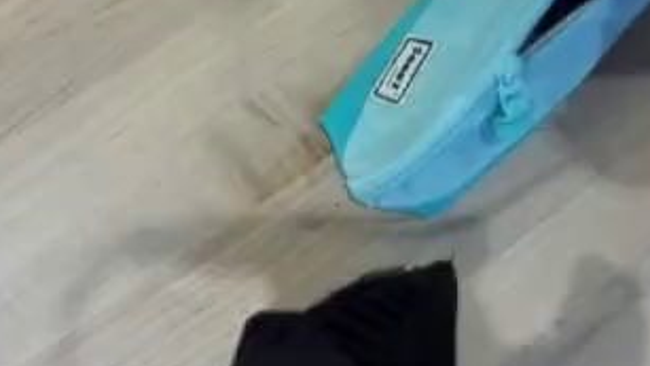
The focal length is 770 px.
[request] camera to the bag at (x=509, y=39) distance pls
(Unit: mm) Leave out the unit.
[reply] 316
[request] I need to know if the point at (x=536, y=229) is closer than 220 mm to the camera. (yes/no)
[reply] No.
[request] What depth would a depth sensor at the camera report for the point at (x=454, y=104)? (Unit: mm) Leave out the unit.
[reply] 317
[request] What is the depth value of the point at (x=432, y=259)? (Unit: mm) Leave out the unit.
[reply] 387
